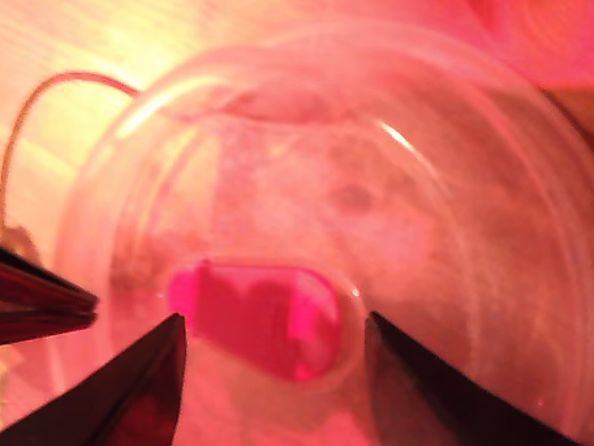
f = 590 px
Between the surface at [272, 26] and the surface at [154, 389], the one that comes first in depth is the surface at [154, 389].
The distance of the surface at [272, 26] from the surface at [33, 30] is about 12cm.
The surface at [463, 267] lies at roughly 19cm from the camera.
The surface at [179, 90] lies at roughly 23cm from the camera.
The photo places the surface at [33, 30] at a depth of 27cm.
